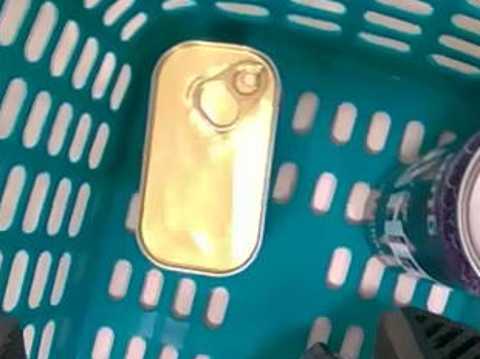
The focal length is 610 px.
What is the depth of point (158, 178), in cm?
26.6
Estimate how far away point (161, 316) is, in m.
0.322
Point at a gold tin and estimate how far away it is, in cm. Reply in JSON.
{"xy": [214, 95], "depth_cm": 26.4}
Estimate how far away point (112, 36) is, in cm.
26.8
